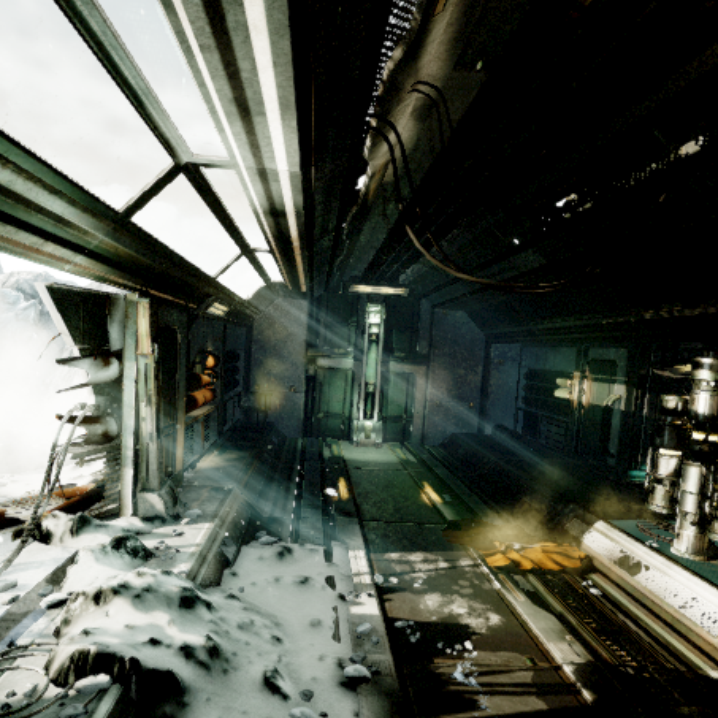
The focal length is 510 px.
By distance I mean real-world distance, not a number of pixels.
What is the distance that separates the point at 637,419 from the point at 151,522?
9.06m

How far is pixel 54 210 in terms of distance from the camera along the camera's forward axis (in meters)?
3.25

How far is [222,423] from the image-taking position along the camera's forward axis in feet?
37.6

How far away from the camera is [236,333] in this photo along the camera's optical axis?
12917 mm

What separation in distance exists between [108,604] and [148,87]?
3.53 meters

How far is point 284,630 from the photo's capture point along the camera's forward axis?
4.41 m

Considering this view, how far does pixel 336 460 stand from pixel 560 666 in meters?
7.90

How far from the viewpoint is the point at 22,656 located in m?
3.21

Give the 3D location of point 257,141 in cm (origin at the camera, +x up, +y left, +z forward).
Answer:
(149, 71, 359)

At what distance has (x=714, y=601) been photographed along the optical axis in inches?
203

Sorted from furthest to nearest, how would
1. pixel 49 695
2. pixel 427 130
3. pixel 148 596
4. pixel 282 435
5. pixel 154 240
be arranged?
pixel 282 435 → pixel 427 130 → pixel 154 240 → pixel 148 596 → pixel 49 695

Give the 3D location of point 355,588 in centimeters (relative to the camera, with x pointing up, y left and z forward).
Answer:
(-255, 4, 546)

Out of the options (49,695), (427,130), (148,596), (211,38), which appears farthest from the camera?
(427,130)

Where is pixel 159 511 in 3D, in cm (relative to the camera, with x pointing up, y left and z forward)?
(-184, 241, 591)

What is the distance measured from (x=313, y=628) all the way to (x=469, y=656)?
1439 millimetres

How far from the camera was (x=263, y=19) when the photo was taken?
2277 mm

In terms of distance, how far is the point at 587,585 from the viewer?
6.13 metres

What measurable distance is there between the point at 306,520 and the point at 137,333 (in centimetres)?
375

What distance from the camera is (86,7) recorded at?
2.24m

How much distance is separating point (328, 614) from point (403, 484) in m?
5.60

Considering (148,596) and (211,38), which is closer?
(211,38)

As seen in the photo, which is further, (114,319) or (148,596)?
(114,319)

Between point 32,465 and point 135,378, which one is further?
point 32,465
